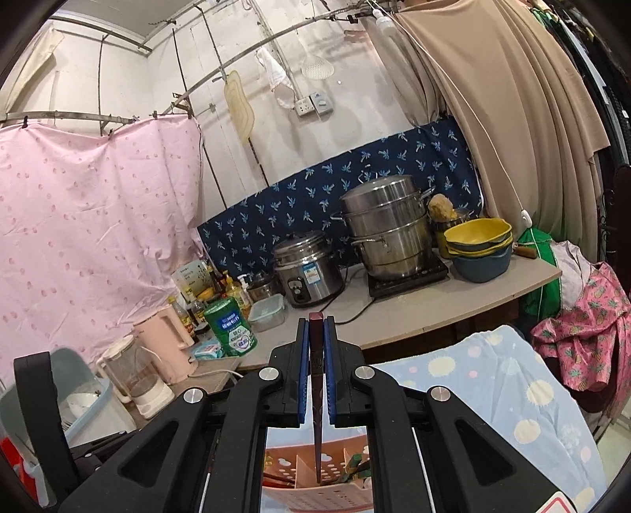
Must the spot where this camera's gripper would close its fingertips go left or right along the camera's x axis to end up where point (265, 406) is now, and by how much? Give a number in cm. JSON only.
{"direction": "left", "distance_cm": 1.8}

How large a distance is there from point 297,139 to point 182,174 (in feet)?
2.095

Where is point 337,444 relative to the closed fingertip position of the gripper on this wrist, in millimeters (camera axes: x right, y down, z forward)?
(24, 182, 110)

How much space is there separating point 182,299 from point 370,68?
152.7 centimetres

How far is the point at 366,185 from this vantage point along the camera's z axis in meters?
0.739

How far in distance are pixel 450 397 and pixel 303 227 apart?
1.122 meters

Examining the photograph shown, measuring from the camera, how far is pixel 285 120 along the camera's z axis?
3.621 feet

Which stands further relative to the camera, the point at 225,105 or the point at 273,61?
the point at 225,105

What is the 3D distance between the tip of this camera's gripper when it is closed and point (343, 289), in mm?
882

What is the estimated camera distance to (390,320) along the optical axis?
66.6 cm

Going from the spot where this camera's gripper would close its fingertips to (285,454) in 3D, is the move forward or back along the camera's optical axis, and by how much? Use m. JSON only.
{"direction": "forward", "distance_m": 0.121}

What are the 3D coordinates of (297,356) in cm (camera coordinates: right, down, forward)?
(-0.8, 3.5, 9.1)

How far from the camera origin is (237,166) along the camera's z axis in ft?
3.991

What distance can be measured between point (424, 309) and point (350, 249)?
57.9cm

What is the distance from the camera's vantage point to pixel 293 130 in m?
1.115

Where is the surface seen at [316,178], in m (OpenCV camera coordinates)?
(-0.005, -0.394, 1.065)

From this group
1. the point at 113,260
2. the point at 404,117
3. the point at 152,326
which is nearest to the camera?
the point at 152,326

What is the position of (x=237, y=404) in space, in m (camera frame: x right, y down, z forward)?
(-0.024, 0.041, 0.062)

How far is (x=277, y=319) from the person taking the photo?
89.7 cm

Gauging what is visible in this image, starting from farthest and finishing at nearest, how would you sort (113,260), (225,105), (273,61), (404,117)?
(225,105) → (404,117) → (273,61) → (113,260)

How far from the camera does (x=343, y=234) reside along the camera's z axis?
44.85 inches

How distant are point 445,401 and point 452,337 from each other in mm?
755

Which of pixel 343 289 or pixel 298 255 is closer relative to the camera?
pixel 298 255

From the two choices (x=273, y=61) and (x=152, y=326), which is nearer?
(x=152, y=326)

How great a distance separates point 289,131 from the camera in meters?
1.121

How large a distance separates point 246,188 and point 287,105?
1.701ft

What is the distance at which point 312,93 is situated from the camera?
1.028 metres
